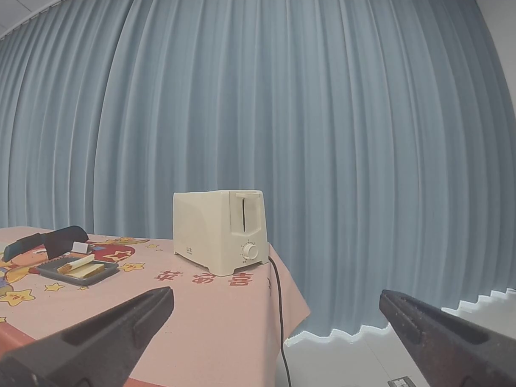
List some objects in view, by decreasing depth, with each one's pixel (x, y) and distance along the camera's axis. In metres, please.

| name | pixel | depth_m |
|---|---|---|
| cream toaster | [223, 232] | 0.394 |
| bread slice | [84, 271] | 0.306 |

